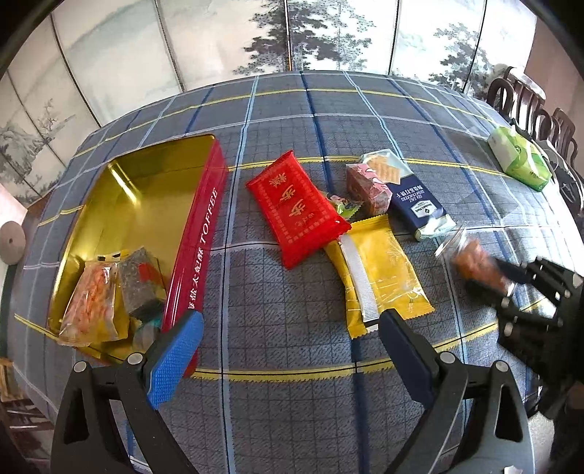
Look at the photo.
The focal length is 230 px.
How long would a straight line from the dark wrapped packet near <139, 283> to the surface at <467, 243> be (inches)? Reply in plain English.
Estimated: 11.9 inches.
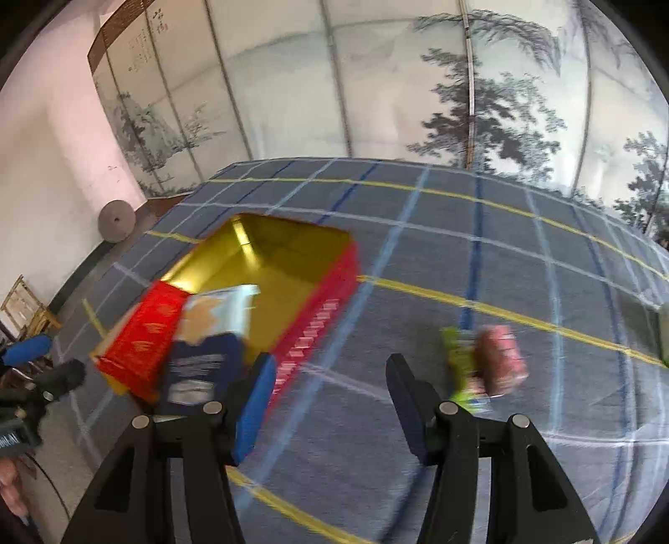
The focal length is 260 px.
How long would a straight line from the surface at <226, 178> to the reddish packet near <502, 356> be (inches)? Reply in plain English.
Estimated: 26.1 inches.
